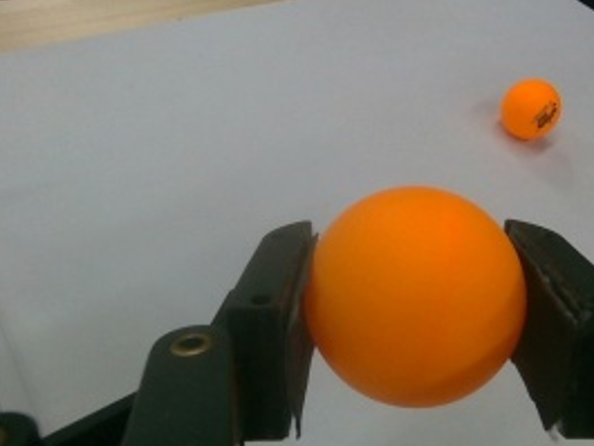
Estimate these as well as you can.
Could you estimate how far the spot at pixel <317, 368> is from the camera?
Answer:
21.2 cm.
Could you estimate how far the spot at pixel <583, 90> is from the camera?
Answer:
38.0 cm.
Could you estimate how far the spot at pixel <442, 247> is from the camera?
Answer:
6.4 cm.
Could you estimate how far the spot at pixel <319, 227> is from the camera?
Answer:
26.3 cm.
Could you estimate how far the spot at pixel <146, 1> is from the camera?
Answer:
42.0 cm.
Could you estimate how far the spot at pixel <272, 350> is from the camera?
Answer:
7.3 cm.
